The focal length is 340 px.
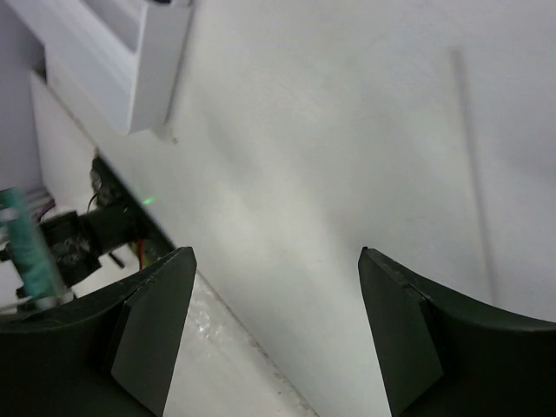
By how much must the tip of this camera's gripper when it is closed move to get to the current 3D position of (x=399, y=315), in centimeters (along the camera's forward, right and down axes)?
(-5.1, 3.6, 1.0)

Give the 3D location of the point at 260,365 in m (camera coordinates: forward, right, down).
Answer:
(0.414, -0.018, 0.192)

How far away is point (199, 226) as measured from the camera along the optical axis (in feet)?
1.279

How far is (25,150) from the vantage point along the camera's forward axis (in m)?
0.629

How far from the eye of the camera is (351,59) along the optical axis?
0.208 metres

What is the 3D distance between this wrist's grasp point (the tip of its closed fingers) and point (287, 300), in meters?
0.202

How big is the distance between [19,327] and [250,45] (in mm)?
238

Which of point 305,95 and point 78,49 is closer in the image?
point 305,95

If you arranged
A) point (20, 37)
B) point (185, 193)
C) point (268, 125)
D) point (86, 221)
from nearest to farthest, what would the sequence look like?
point (268, 125), point (185, 193), point (86, 221), point (20, 37)

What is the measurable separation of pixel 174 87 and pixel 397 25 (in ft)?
0.710

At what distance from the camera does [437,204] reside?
207 millimetres

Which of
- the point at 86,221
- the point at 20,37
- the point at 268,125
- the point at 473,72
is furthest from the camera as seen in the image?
the point at 20,37

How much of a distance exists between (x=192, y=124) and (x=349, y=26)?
181 mm

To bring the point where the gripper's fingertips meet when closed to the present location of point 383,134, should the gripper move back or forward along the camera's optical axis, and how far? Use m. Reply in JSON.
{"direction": "forward", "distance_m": 0.063}

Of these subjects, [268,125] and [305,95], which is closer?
[305,95]

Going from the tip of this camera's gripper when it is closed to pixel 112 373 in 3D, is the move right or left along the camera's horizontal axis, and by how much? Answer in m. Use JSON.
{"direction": "left", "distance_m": 0.037}

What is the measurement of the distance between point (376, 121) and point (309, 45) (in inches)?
2.61

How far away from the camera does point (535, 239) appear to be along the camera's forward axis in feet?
0.592

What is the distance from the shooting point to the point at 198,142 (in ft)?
1.095

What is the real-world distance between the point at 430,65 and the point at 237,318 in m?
0.336

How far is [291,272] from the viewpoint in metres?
0.317

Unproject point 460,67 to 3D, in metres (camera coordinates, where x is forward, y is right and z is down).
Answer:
(0.173, 0.094, -0.071)

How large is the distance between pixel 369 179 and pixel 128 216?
351 mm

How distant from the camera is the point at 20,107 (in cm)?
56.2

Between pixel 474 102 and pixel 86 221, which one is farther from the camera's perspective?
pixel 86 221

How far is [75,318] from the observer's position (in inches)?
2.88

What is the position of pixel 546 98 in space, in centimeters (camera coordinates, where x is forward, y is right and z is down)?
(15.6, 12.5, -5.0)
